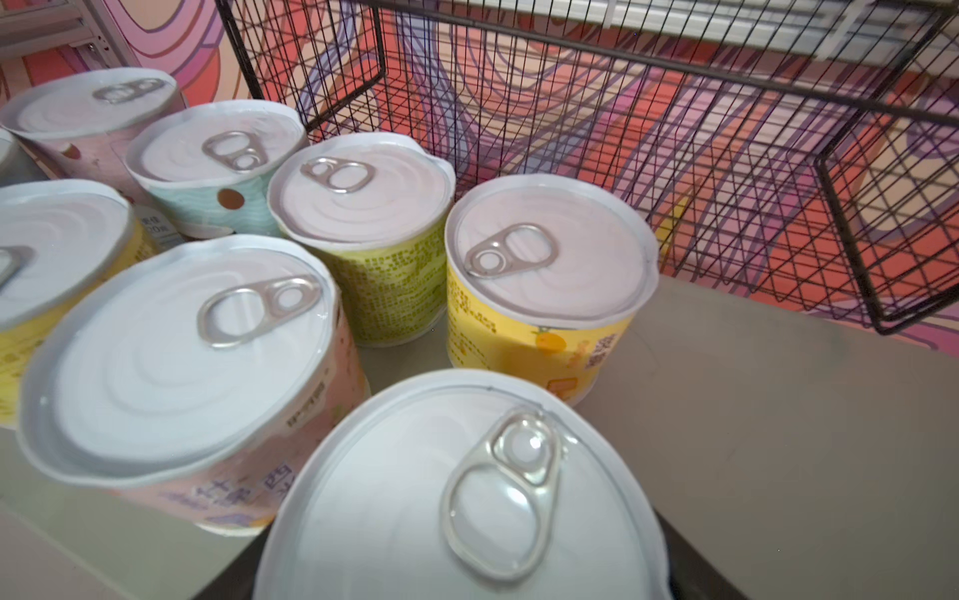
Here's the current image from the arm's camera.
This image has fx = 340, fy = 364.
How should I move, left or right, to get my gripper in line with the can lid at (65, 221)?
left
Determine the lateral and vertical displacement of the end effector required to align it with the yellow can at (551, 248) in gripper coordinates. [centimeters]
3.4 right, then 4.8 up
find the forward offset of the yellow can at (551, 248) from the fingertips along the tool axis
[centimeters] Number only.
5.2
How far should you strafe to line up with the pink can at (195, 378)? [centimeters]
6.6 left
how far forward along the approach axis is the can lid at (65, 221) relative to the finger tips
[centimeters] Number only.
5.9
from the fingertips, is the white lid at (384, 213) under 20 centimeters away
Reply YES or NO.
YES
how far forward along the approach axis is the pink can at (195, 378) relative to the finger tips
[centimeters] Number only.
0.7
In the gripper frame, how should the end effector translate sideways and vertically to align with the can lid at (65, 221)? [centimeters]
14.0 left, then 5.7 up
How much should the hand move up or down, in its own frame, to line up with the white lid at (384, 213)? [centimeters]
5.6 up
